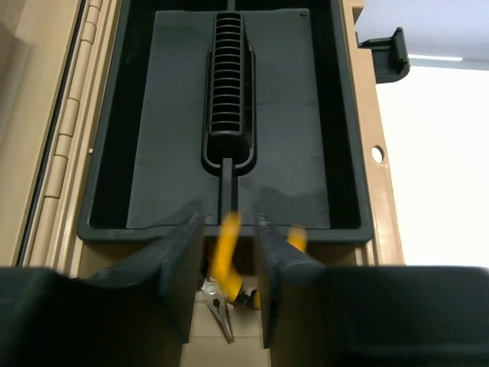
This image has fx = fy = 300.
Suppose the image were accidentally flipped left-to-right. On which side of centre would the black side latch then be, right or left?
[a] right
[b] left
b
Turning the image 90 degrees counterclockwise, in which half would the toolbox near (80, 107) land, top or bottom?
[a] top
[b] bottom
b
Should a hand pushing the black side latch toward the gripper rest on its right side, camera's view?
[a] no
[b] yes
b
